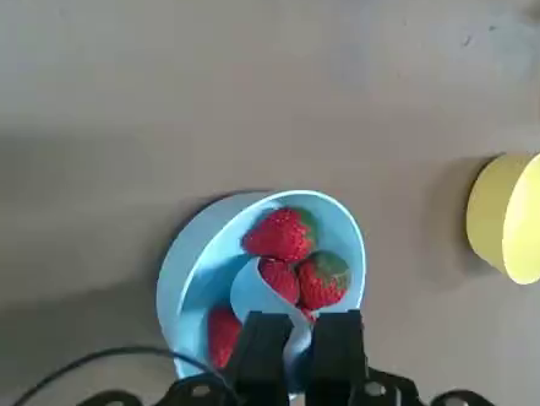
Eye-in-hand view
The strawberry at pixel (x=283, y=236) width (centimetres)?
3.4 cm.
